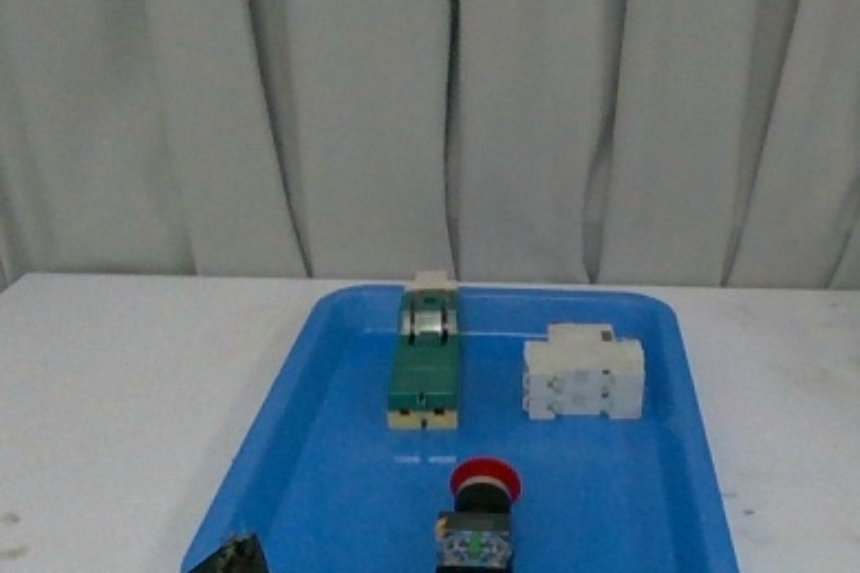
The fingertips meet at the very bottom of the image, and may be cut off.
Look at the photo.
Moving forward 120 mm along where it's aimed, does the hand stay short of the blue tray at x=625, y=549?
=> yes
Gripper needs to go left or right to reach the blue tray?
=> right
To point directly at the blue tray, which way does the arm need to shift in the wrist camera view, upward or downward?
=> down
